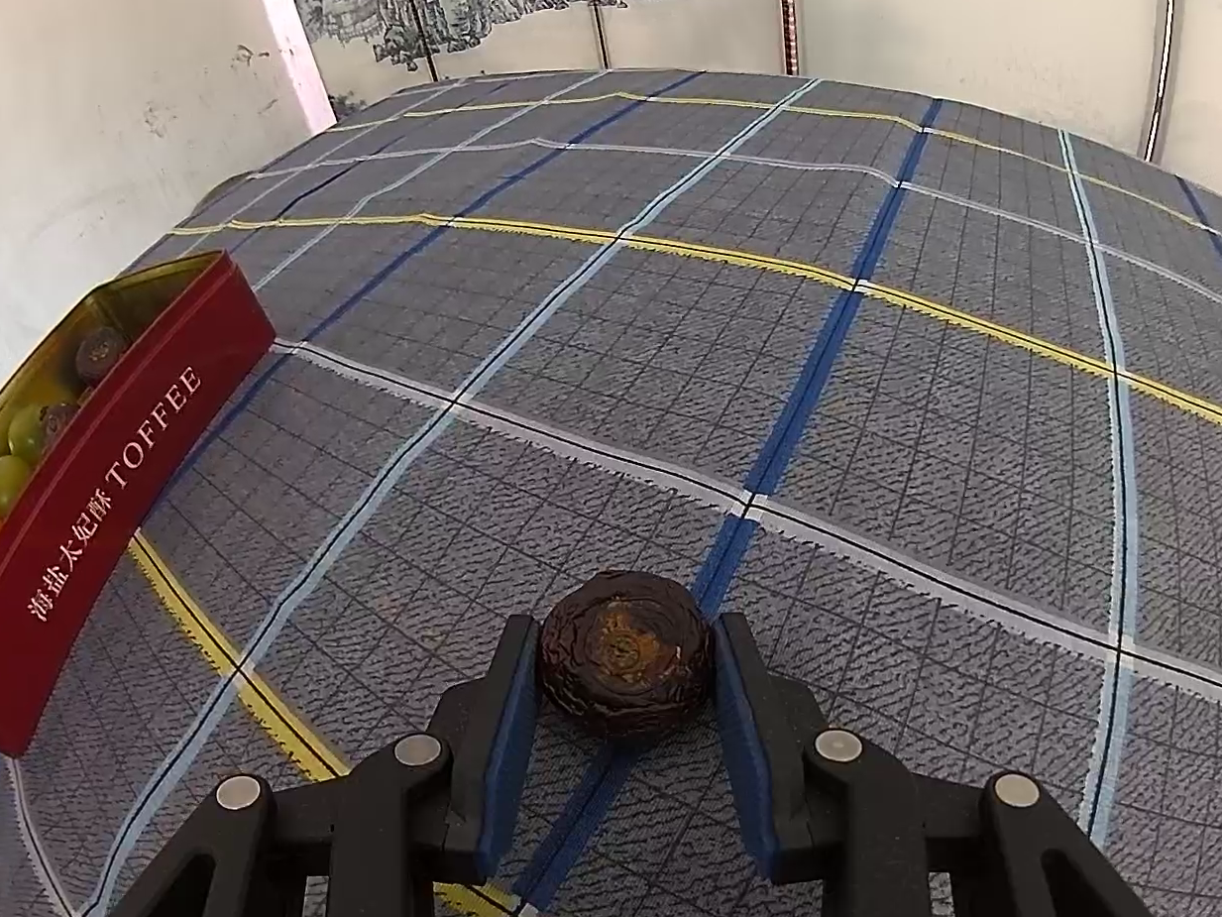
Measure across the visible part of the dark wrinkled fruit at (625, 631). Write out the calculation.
Physical span ~ 3.3 cm
Edges: (625, 571), (625, 739)
Apparent span = 739 - 571 = 168 px
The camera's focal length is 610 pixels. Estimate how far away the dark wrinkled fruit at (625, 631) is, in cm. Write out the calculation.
Depth = focal length * physical span / apparent span = 610 * 3.3 / 168 = 12.0 cm
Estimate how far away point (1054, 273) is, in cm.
20.1
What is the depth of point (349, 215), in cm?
34.1
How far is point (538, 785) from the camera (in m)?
0.11
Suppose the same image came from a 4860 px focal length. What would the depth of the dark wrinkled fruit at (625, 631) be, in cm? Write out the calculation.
Depth = focal length * physical span / apparent span = 4860 * 3.3 / 168 = 95.5 cm
